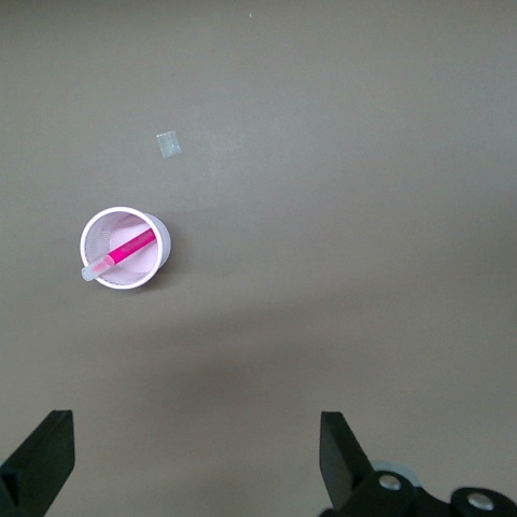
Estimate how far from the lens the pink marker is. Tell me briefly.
It's about 17.8 in away.
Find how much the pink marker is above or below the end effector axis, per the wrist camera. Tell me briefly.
Around 1.2 in up, I think.
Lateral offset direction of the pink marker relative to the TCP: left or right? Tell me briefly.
Should be left.
